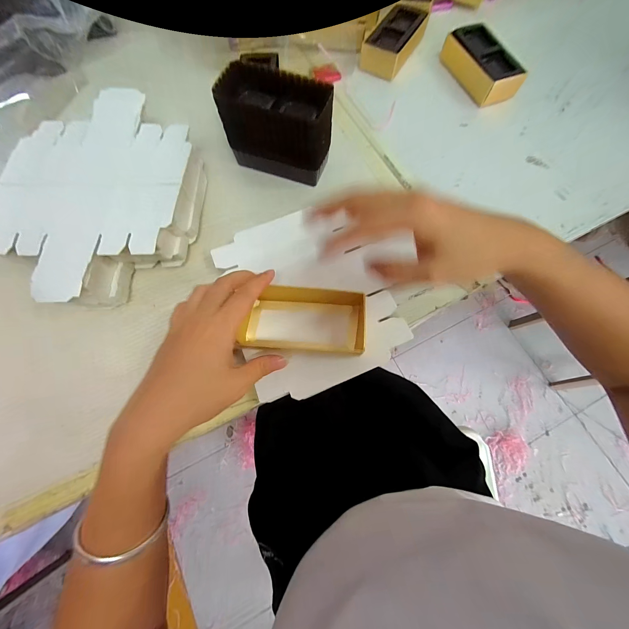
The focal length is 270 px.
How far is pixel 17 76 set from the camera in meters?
0.363

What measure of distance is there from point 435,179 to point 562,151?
177mm

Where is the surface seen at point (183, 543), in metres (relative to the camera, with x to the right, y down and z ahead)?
(-0.402, 0.699, 0.821)

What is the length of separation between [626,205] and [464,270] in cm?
33.4

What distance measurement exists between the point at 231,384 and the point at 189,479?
2.909 feet

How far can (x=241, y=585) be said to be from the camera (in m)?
0.796

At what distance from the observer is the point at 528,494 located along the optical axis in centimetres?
86.0

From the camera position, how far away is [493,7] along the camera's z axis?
43.8 centimetres

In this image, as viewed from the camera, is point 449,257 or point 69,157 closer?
point 449,257

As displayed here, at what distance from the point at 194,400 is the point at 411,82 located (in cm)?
49.6

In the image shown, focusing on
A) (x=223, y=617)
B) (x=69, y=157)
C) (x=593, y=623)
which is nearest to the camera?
(x=593, y=623)

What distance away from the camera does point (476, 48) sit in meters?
0.374

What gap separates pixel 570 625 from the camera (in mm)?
150

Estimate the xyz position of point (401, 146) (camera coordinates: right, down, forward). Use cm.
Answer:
(11.4, -22.0, 35.2)

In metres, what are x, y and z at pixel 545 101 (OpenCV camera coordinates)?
(0.323, -0.297, 0.375)

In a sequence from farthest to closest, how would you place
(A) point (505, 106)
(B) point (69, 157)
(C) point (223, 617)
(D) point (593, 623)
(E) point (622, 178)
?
(C) point (223, 617) → (A) point (505, 106) → (E) point (622, 178) → (B) point (69, 157) → (D) point (593, 623)

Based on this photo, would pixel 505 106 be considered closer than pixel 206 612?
Yes

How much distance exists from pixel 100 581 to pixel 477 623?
9.93 inches

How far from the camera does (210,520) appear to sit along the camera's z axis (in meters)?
0.849

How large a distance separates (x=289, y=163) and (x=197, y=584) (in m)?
1.135

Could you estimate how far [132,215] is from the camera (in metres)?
0.268

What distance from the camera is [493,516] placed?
25.2 centimetres

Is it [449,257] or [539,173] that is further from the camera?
[539,173]
